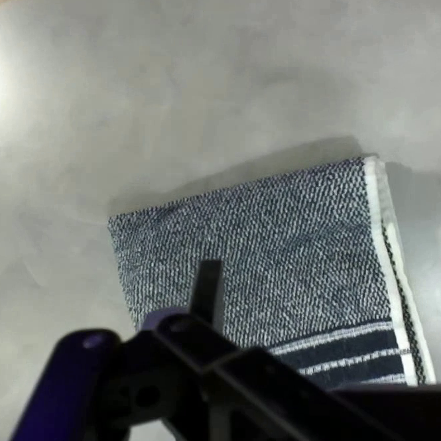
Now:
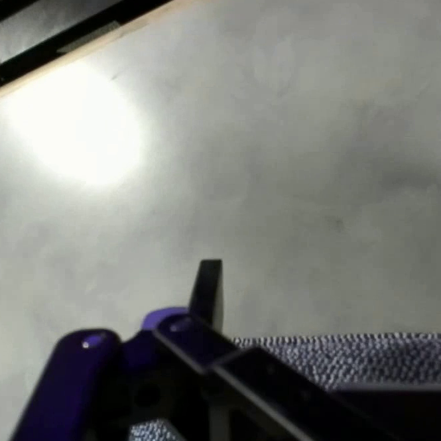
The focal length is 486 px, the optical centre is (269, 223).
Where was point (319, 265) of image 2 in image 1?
[230, 141]
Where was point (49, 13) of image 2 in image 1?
out of view
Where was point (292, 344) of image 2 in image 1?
[222, 191]
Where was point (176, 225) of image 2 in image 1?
[122, 129]
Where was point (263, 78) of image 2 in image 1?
[168, 12]
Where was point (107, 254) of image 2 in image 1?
[70, 158]
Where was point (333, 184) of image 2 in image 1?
[231, 86]
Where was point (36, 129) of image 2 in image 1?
out of view
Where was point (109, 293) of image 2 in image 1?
[79, 186]
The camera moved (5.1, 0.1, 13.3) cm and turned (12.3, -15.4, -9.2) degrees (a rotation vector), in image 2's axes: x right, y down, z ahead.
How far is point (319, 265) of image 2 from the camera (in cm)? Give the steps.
Same point in image 1: (230, 141)
Lens distortion: small
Corrected for the turn = (230, 141) rotated by (-12.3, 15.4, 9.2) degrees = (367, 251)
Parallax in x = 367 - 319 = 48 px
Pixels from centre = 367 - 269 = 98 px
Depth = (focal length · move right - pixels from centre · move ahead) / parallax = (486 · 5.1 - 98 · 13.3) / 48 = (2478.6 - 1303.4) / 48 = 1175.2 / 48 = 24.5 cm
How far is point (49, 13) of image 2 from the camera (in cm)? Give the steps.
Same point in image 1: out of view, so can't triangulate
Depth ≈ 34.6 cm
